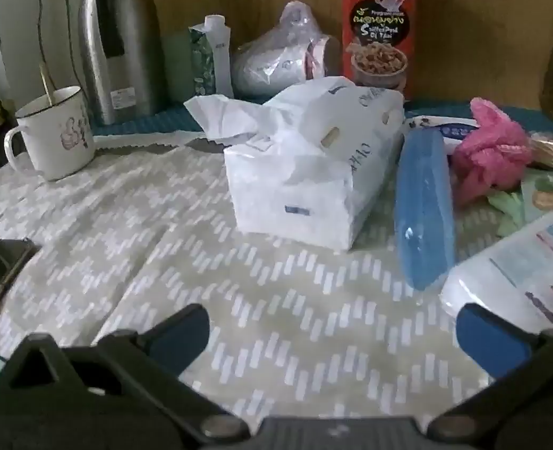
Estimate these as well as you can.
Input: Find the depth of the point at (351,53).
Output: about 437 mm
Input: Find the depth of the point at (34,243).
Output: about 296 mm
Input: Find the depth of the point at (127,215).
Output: about 311 mm
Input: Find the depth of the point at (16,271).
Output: about 265 mm
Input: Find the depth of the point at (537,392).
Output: about 61 mm
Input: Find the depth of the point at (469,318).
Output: about 115 mm
